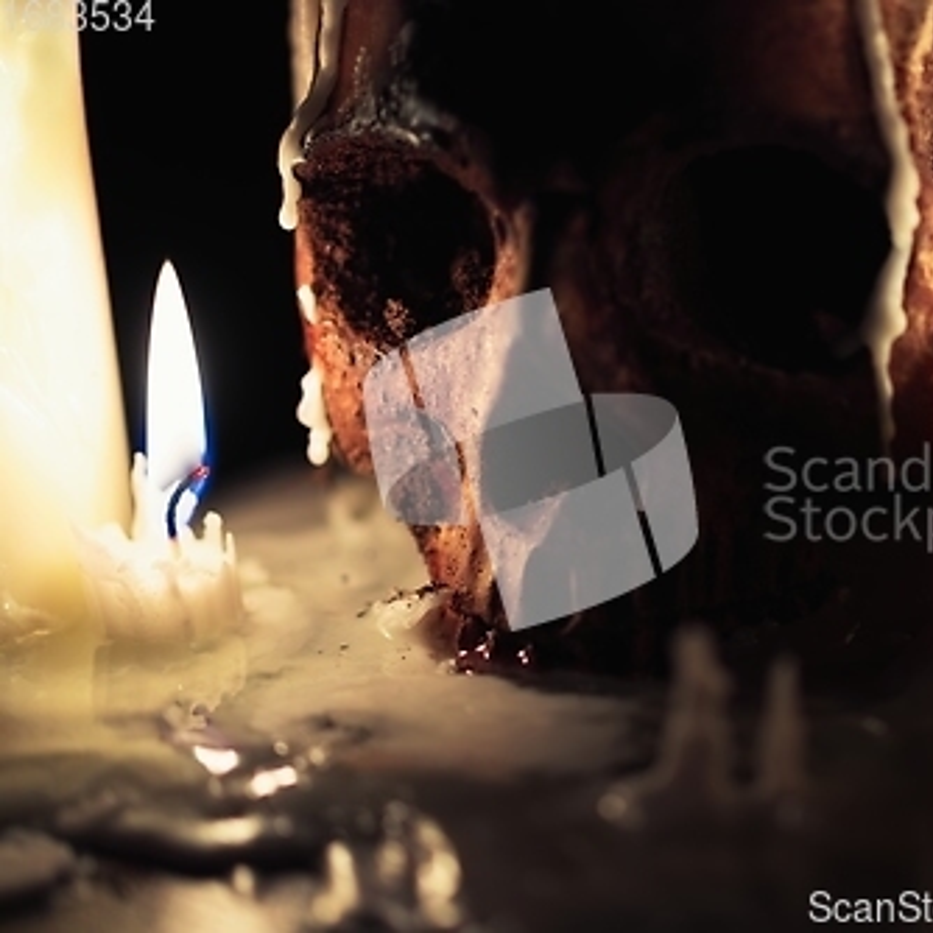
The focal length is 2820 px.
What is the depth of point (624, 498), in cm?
44.2
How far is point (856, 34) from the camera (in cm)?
43.3
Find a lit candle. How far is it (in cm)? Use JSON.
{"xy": [163, 509], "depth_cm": 47.1}
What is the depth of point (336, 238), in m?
0.466
